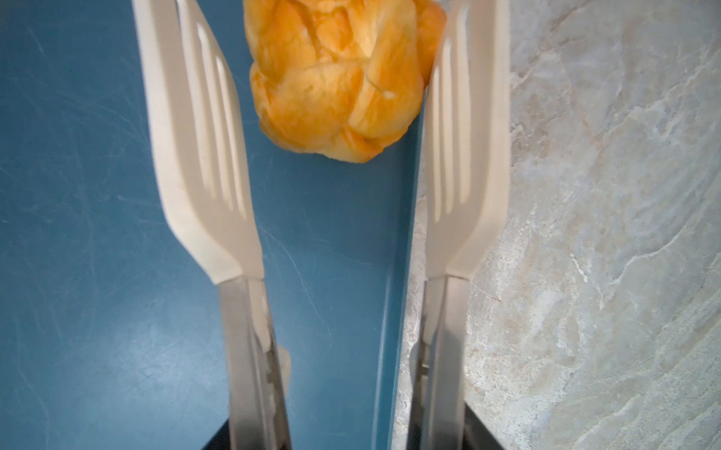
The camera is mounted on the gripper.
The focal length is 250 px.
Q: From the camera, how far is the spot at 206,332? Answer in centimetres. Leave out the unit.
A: 14
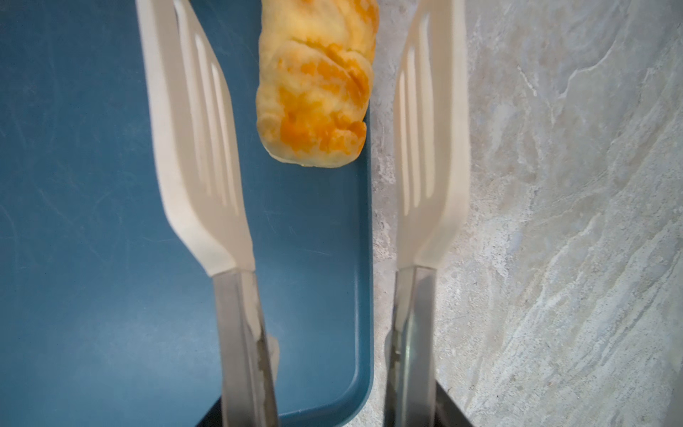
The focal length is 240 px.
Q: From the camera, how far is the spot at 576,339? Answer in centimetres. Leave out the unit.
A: 22
